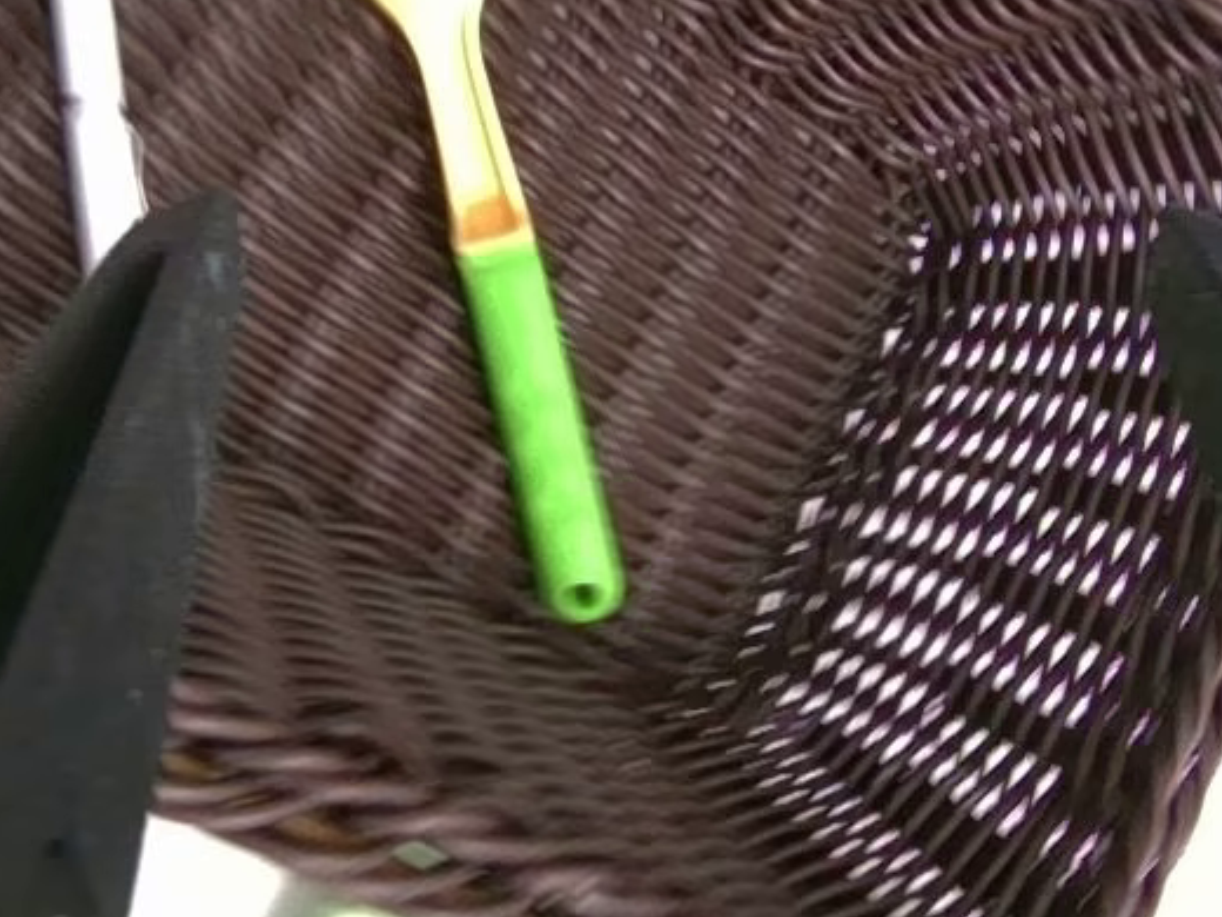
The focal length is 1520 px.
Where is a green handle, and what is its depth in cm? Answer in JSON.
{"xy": [569, 537], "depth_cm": 29.6}
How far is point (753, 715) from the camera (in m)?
0.31
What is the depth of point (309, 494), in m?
0.27
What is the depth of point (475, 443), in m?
0.30
